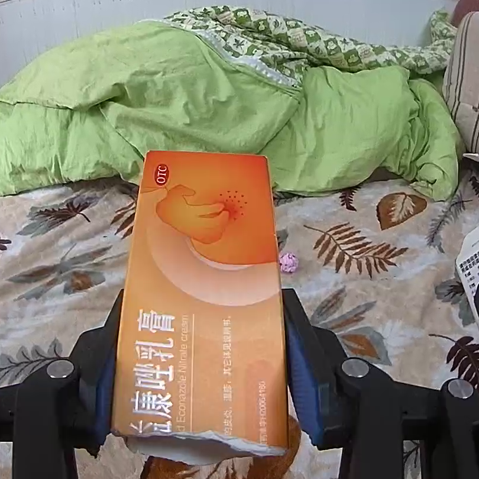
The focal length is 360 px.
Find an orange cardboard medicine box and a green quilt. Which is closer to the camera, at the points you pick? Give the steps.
Orange cardboard medicine box: at (201, 340), depth: about 9.2 cm
Green quilt: at (220, 78), depth: about 68.6 cm
Compare the depths: 9.2 < 68.6
Closer: orange cardboard medicine box
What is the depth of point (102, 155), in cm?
62.6
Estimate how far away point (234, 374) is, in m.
0.087
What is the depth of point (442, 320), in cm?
37.8
